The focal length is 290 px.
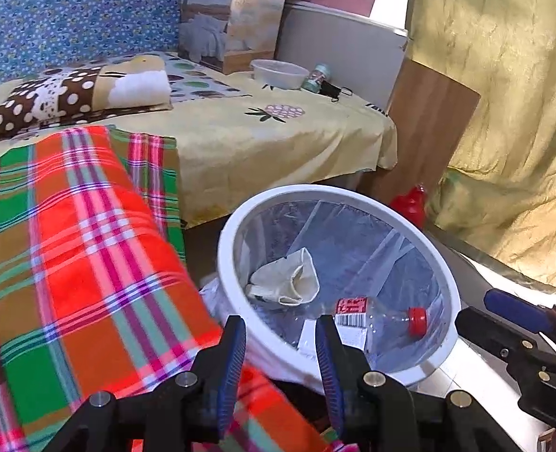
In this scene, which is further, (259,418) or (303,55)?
(303,55)

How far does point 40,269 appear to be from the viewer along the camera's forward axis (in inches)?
6.78

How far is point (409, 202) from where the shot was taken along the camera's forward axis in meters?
0.968

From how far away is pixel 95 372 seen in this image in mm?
136

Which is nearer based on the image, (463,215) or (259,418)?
(259,418)

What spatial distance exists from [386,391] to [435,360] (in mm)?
166

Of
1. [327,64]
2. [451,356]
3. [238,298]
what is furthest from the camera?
[327,64]

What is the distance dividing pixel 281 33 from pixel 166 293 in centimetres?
139.0

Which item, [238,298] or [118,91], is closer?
[238,298]

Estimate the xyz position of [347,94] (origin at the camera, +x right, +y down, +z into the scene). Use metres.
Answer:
(0.266, -0.515, 1.042)

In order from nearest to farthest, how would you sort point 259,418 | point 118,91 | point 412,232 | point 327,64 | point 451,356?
1. point 259,418
2. point 412,232
3. point 118,91
4. point 451,356
5. point 327,64

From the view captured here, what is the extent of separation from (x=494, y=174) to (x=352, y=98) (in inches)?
23.55

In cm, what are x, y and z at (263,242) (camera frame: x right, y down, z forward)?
(-1.7, 1.9, 34.0)

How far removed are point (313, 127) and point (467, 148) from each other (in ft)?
1.913

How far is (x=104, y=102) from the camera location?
558 millimetres

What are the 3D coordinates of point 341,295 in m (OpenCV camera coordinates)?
(0.086, 0.094, 0.383)

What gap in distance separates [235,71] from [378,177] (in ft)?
2.426

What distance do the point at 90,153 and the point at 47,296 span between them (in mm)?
212

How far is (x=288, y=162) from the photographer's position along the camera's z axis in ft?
2.377

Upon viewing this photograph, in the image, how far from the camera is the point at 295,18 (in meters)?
1.095

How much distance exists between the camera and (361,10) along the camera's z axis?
91.9 centimetres

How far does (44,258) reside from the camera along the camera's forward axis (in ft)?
0.590

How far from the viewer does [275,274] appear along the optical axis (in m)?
0.322
